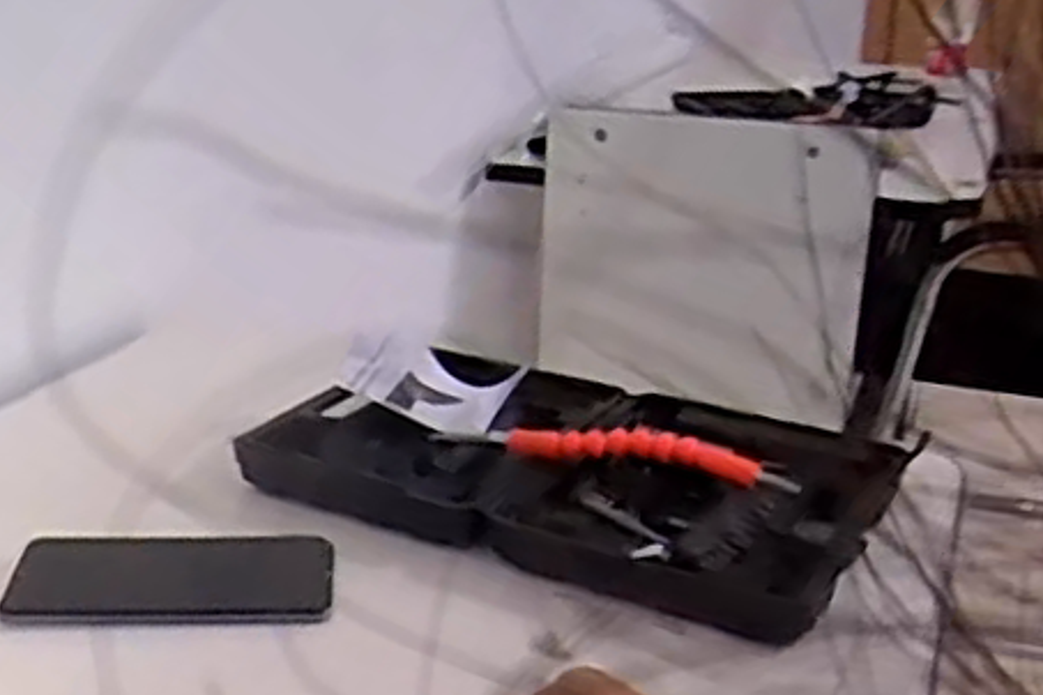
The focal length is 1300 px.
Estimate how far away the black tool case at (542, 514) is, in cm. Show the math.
Opposite edges: (231, 442), (862, 546)
True size ≈ 37.8 cm
Size in the image = √((862 − 231)² + (546 − 442)²) = 640 px
Distance = focal length × true size ÷ size in the image = 1300 × 37.8 ÷ 640 = 76.8 cm
